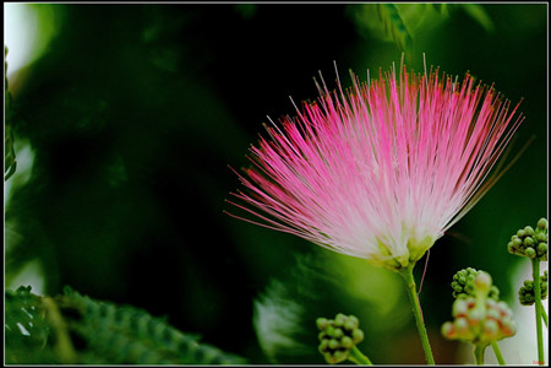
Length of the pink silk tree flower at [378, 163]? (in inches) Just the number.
1.9
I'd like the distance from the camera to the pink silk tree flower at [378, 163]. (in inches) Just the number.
5.2
